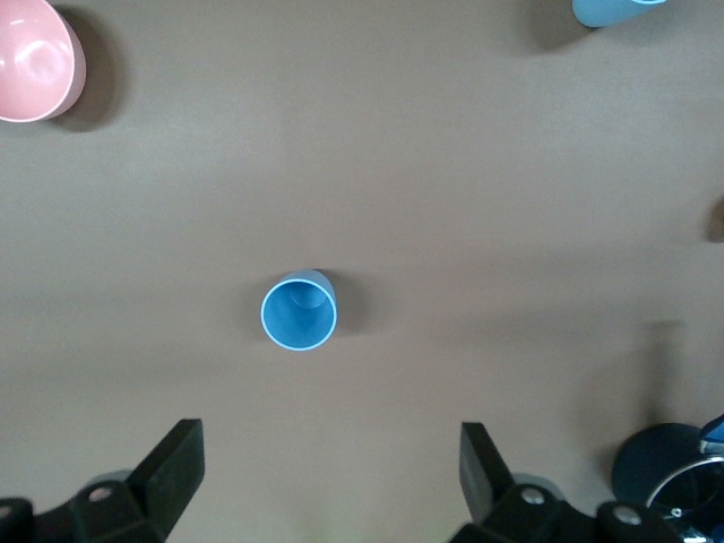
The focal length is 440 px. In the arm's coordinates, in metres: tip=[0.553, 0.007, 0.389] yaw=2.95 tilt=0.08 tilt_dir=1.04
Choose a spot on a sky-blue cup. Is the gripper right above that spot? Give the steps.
Sky-blue cup: pixel (300, 306)
Where the gripper would land: (361, 261)
Offset right in the image ≈ -0.078 m
Offset up in the image ≈ -0.056 m
Image right, in the arm's axes = (cos(yaw), sin(yaw)) = (cos(2.95), sin(2.95)) = (-0.982, 0.190)
Image up, in the arm's axes = (-sin(yaw), cos(yaw)) = (-0.190, -0.982)
Move = offset right · image right + offset up · image up = -0.078 · (-0.982, 0.190) + (-0.056) · (-0.190, -0.982) = (0.087, 0.040) m
Target = tip + move = (0.553, 0.007) + (0.087, 0.040) = (0.640, 0.047) m
Distance to move = √(0.087² + 0.040²) = 0.096 m
Lined up (within 0.02 m)? 0.096 ≥ 0.02, so no
